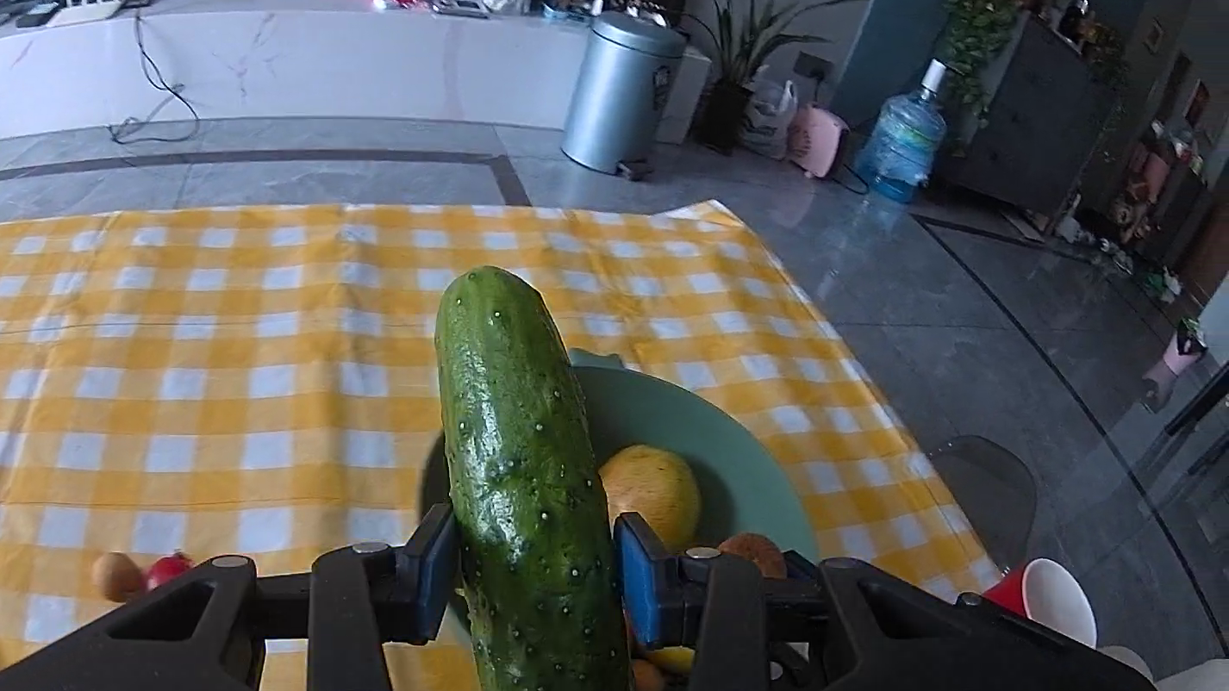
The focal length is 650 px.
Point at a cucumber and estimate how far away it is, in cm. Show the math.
Position in the image: (523, 485)
Edges: (448, 500), (599, 475)
Span in the image = √((599 − 448)² + (500 − 475)²) = 153 px
Real span ≈ 3.4 cm
Distance = focal length × real span / span in the image = 650 × 3.4 / 153 = 14.4 cm
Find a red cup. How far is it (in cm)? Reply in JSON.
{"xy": [1044, 593], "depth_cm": 30.0}
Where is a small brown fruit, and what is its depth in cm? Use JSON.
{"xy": [115, 575], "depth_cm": 25.4}
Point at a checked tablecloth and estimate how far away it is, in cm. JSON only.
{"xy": [109, 356], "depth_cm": 37.0}
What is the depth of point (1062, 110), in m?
2.067
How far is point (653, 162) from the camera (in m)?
1.776
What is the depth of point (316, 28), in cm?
138.5
